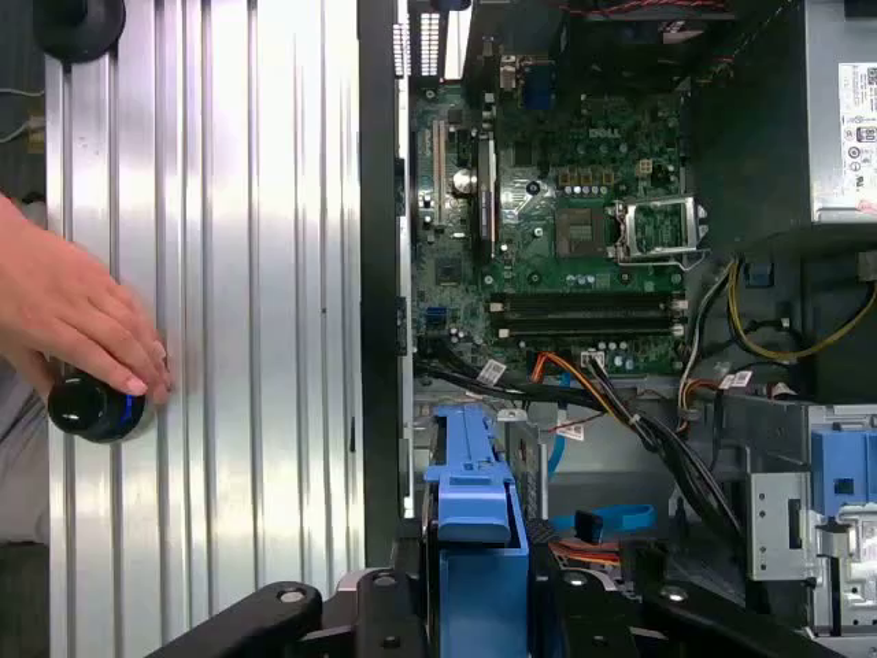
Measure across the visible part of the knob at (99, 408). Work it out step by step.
Actual size ~ 4.6 cm
Opposite edges: (87, 440), (109, 385)
Apparent size = sqrt((109 - 87)**2 + (440 - 385)**2) = 59 px
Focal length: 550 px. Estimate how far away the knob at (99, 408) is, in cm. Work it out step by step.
Distance = focal length * actual size / apparent size = 550 * 4.6 / 59 = 42.9 cm
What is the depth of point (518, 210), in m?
0.45
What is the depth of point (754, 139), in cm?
36.3
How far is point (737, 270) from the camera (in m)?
0.44
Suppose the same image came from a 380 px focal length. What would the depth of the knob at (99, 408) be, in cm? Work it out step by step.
Distance = focal length * actual size / apparent size = 380 * 4.6 / 59 = 29.6 cm
